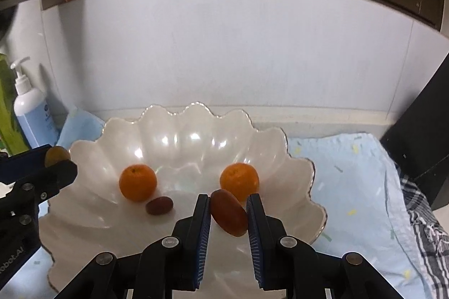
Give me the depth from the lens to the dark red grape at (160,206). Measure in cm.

Approx. 22.6 cm

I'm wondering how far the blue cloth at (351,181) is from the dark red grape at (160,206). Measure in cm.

Approx. 24.9 cm

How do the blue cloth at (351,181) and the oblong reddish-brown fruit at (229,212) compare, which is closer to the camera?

The oblong reddish-brown fruit

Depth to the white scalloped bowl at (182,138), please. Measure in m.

Approx. 0.299 m

